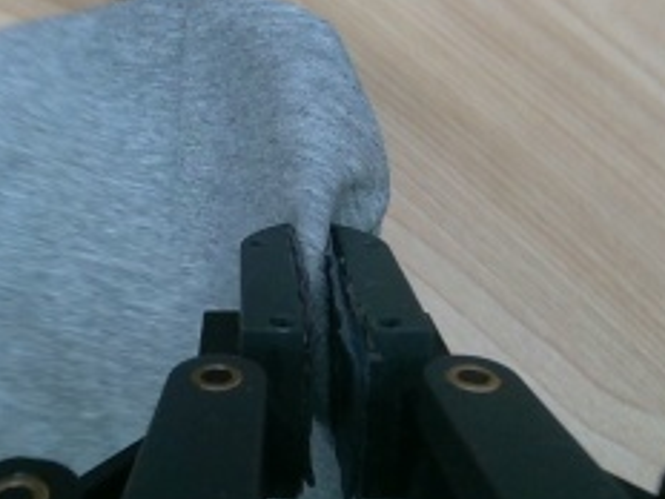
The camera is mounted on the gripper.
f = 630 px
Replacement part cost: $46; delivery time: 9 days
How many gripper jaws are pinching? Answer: Two jaws
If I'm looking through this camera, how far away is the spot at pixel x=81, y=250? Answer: approx. 0.151 metres
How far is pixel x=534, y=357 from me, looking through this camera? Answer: approx. 0.160 metres
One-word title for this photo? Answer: Grip
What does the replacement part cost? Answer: The replacement part costs $46.
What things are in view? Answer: Grey fabric, black gripper, wooden surface
